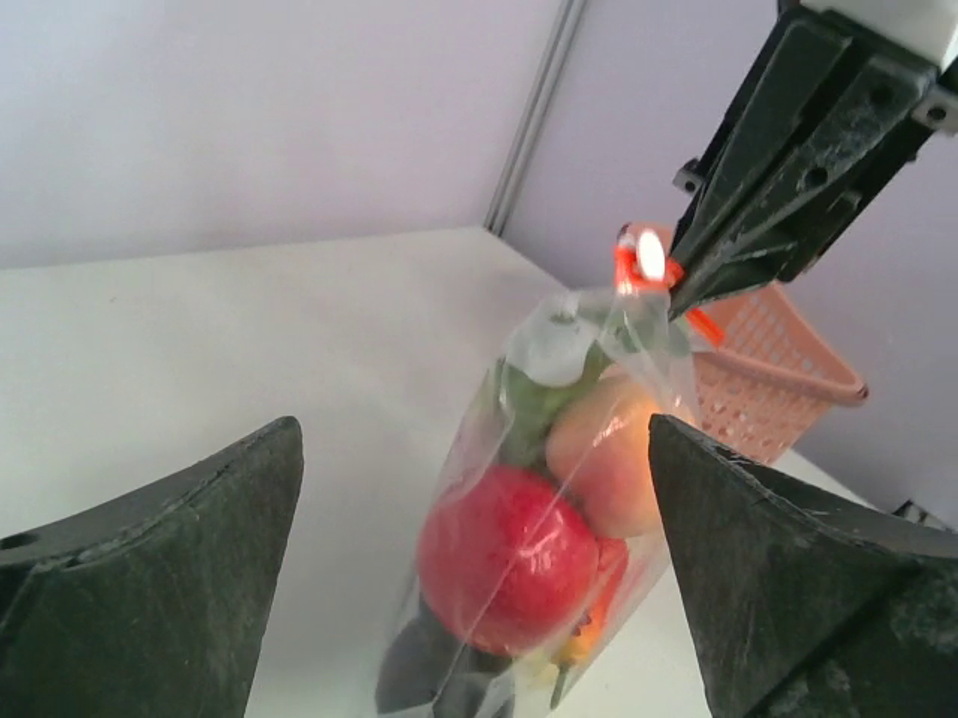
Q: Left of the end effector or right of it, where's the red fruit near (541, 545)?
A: right
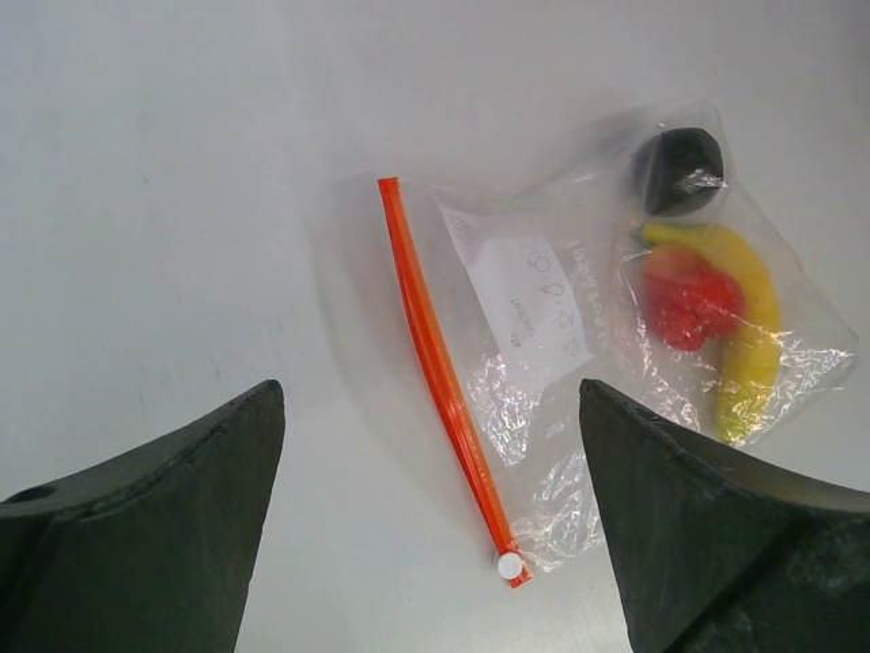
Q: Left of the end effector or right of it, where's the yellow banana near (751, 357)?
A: right
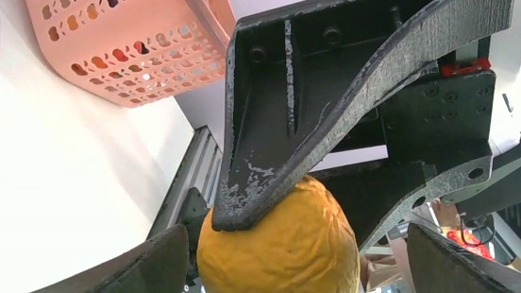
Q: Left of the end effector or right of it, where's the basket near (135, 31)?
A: left
